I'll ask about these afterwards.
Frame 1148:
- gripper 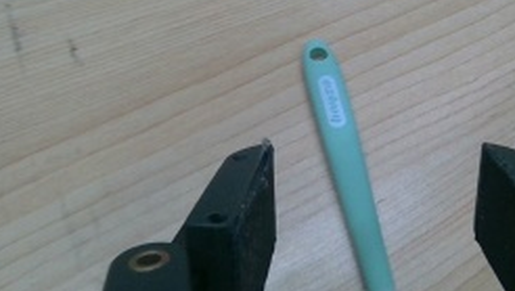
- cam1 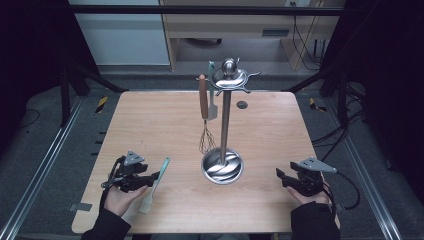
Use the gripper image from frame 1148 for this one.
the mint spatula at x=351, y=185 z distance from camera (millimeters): 164
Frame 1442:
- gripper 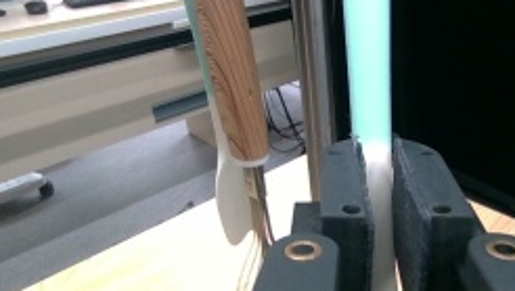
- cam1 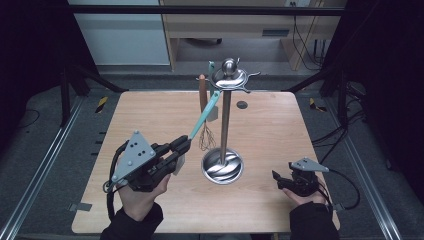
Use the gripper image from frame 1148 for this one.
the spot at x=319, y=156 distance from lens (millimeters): 177
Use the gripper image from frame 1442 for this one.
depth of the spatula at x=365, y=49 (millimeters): 95
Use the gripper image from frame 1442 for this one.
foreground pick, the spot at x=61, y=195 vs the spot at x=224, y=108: spot at x=224, y=108
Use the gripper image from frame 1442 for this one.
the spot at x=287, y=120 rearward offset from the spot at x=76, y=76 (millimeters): 624
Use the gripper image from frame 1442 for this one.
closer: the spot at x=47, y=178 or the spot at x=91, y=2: spot at x=91, y=2
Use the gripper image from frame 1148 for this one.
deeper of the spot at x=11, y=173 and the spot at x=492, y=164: spot at x=11, y=173
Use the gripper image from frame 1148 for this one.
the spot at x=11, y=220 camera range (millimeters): 179
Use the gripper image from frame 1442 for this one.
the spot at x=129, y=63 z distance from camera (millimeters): 1532
